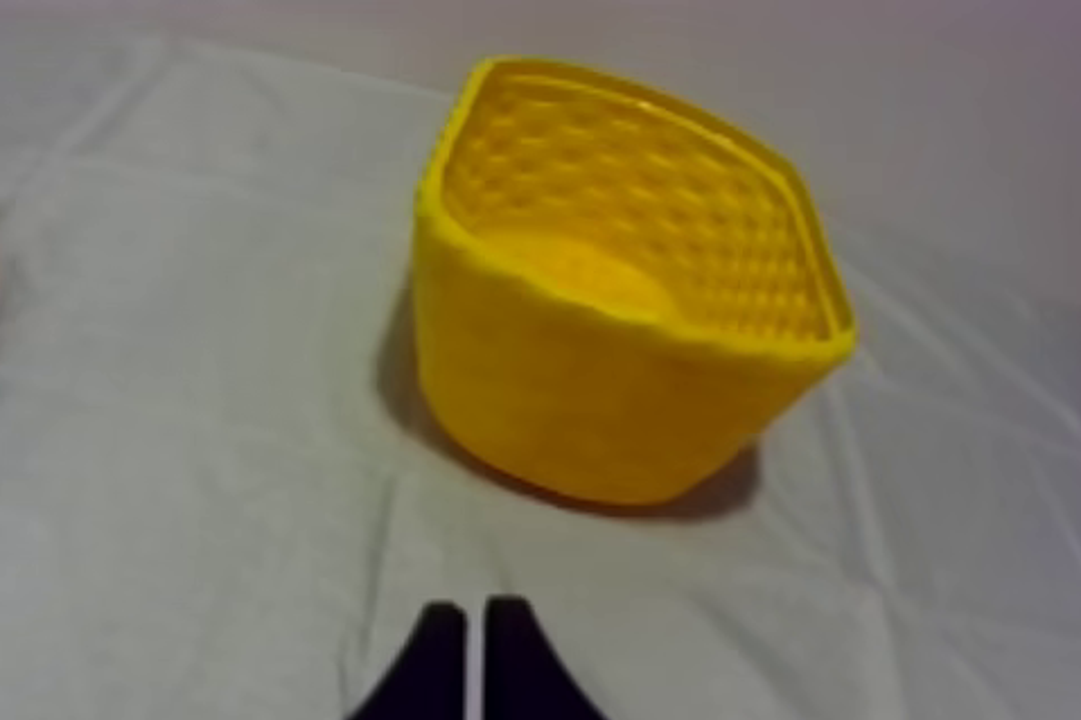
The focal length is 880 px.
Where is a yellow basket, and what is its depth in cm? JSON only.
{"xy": [635, 319], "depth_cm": 27.9}
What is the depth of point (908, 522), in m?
0.416
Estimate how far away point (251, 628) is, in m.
0.283
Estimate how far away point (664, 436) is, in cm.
32.3
